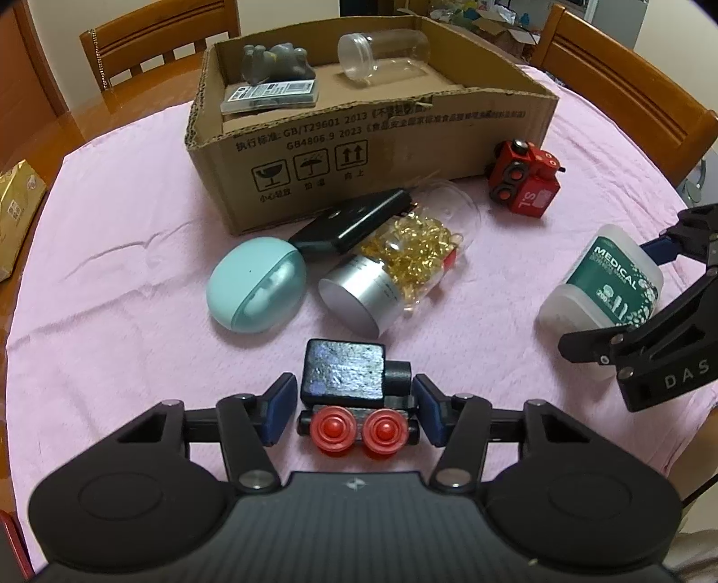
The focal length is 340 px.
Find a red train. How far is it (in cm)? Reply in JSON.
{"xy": [524, 179], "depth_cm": 19.7}
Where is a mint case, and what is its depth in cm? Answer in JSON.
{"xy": [256, 284], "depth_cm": 16.8}
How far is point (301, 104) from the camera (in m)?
0.255
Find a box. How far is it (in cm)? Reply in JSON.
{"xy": [359, 147], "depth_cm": 18.0}
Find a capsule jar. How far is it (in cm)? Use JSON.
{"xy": [399, 268], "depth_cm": 15.6}
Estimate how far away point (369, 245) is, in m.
0.158
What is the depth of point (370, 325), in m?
0.153
